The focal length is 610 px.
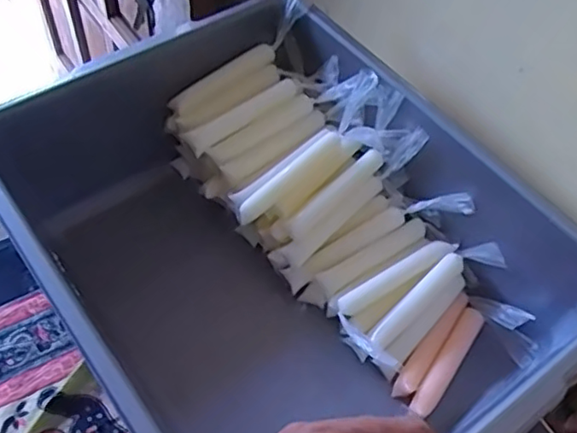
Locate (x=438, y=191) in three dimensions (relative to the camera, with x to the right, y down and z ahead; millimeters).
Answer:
(114, -18, 472)

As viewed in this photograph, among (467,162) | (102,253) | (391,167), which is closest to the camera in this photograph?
(467,162)

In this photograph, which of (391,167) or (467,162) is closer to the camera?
(467,162)

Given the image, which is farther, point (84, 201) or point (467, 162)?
point (84, 201)

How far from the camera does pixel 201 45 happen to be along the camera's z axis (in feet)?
1.715

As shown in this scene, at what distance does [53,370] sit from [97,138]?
0.189m

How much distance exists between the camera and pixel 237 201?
47.3cm

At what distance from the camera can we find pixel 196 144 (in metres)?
0.487

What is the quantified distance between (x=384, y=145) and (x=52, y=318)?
296 millimetres

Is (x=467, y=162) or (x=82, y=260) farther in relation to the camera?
(x=82, y=260)

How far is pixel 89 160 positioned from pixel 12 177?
0.212 feet

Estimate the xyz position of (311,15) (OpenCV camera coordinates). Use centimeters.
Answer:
(2.0, -16.7, 52.6)

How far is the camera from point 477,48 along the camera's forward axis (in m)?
0.538

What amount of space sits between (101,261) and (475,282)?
32.2cm

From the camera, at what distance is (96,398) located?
44.3 centimetres

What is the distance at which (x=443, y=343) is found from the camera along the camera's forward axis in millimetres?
466

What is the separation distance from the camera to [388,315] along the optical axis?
1.504ft

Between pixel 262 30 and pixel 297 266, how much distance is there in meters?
0.217

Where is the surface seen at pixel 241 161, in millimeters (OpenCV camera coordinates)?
(-38, -43, 499)

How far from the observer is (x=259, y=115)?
0.514 metres

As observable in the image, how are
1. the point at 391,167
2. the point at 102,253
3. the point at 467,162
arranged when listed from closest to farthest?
the point at 467,162 < the point at 391,167 < the point at 102,253

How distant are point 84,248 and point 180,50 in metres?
0.190

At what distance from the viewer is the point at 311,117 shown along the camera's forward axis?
0.531 m
